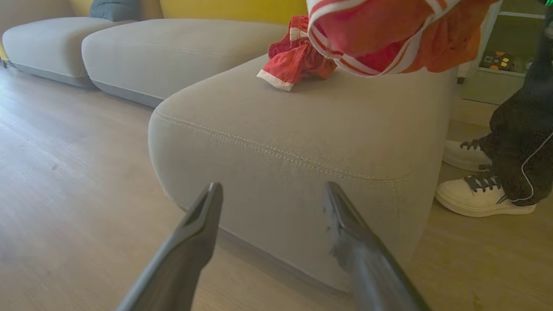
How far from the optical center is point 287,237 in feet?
1.425

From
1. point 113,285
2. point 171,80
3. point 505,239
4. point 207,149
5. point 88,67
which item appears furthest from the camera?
point 88,67

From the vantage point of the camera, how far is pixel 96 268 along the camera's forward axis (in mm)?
613

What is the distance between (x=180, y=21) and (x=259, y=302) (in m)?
1.314

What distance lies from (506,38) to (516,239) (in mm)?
1107

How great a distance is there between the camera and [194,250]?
0.245ft

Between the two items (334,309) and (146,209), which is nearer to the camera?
(334,309)

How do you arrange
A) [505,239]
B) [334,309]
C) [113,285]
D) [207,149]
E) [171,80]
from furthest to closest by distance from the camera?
1. [171,80]
2. [505,239]
3. [113,285]
4. [334,309]
5. [207,149]

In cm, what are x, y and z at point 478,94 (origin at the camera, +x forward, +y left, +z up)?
(135.2, -108.5, 32.9)

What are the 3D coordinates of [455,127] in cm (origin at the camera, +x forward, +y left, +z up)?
(111.7, -78.8, 12.5)

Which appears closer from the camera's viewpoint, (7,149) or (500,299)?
(500,299)

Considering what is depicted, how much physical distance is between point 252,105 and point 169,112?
182mm

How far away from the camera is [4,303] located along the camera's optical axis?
1.780ft

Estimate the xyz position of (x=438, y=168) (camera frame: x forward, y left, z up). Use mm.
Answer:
(454, -288, -24)

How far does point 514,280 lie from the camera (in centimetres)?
55.2

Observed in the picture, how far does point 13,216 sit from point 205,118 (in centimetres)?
78.1

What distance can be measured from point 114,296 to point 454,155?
1.080 metres

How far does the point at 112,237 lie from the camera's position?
2.254ft

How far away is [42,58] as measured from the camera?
1.656 m

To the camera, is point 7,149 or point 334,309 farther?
point 7,149

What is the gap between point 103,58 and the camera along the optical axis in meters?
1.311

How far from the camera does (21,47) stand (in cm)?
177.7

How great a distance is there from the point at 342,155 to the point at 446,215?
56.7 centimetres
